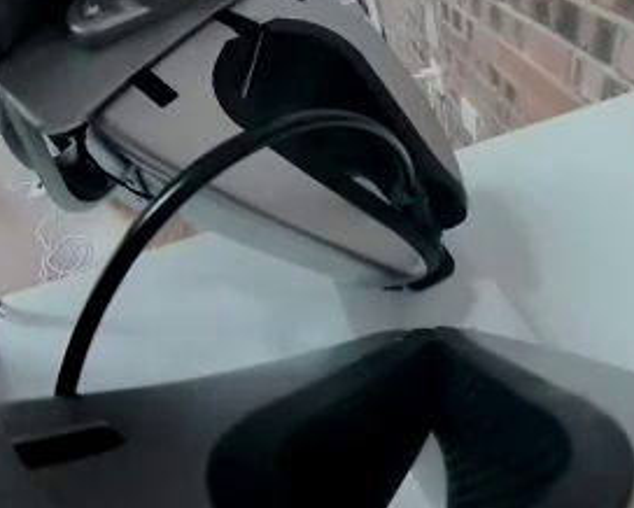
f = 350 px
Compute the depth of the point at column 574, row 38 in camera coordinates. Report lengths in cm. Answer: I'd say 26.4 centimetres.
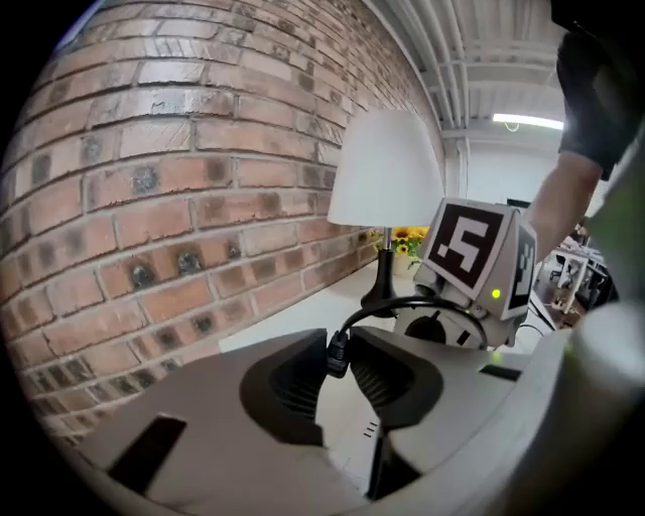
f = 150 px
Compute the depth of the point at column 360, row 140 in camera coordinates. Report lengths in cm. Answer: I'd say 18.0 centimetres.
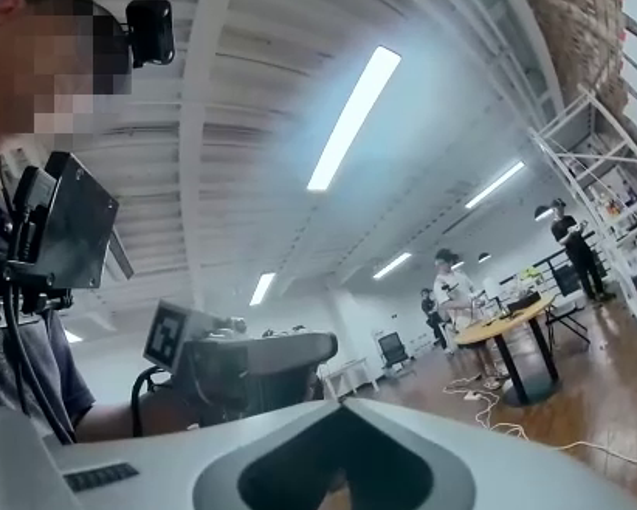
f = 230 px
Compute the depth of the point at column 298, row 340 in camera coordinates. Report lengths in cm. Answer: I'd say 18.1 centimetres.
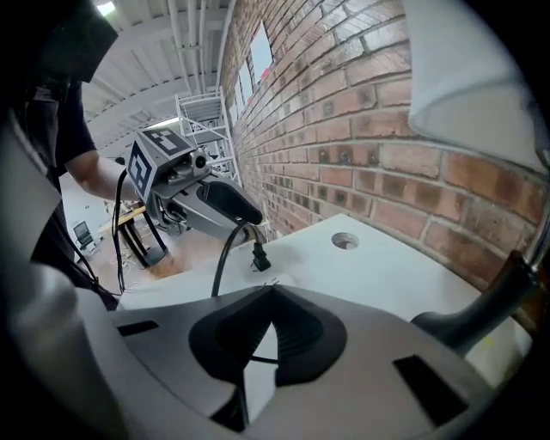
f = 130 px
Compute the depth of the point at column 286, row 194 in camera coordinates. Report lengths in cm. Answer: I'd say 63.3 centimetres.
